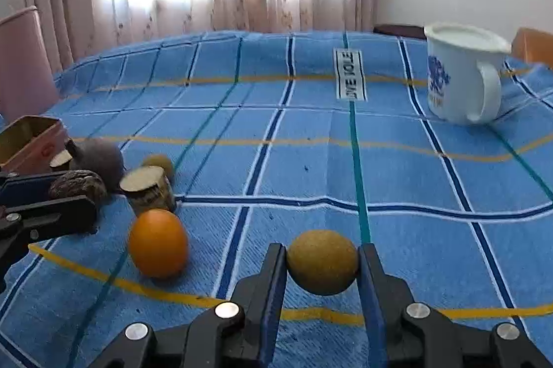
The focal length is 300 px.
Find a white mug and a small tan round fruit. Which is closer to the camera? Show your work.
White mug: pixel (464, 80), depth ≈ 27.2 cm
Small tan round fruit: pixel (322, 263), depth ≈ 10.5 cm
Depths: 10.5 < 27.2
Closer to the camera: small tan round fruit
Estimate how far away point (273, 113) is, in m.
0.315
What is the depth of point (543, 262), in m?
0.147
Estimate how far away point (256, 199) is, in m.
0.201
